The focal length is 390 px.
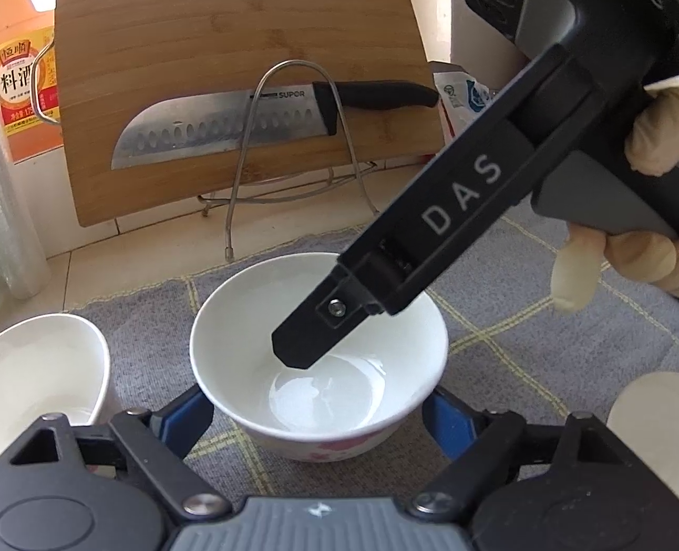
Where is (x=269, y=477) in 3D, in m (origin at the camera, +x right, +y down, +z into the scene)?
(-0.030, 0.088, 0.154)

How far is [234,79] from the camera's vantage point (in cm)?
28.0

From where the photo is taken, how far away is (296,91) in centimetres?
29.4

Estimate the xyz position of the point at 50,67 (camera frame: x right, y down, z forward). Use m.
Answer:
(-0.250, -0.189, 0.239)

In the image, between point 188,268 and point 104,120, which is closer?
point 104,120

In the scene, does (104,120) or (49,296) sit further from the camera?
(49,296)

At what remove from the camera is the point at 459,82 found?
16.26 inches

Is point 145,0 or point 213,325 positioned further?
point 145,0

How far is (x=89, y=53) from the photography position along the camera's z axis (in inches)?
8.72

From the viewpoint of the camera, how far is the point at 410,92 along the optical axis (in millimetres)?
333

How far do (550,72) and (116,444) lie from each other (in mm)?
142

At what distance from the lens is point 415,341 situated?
0.510 feet

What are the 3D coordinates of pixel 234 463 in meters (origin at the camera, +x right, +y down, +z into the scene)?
(-0.047, 0.085, 0.158)

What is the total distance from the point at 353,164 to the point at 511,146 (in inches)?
10.62

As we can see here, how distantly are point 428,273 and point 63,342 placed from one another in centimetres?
17.5

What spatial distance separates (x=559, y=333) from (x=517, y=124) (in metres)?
0.199

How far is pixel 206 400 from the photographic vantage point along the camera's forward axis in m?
0.123

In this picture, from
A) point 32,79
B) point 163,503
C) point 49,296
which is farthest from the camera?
point 49,296

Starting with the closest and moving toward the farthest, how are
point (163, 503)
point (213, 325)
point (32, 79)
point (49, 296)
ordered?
point (163, 503)
point (213, 325)
point (32, 79)
point (49, 296)

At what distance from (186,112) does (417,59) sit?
9.39 inches

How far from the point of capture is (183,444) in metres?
0.104

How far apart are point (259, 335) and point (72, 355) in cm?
9.8

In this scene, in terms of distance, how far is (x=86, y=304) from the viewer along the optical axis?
0.260 meters
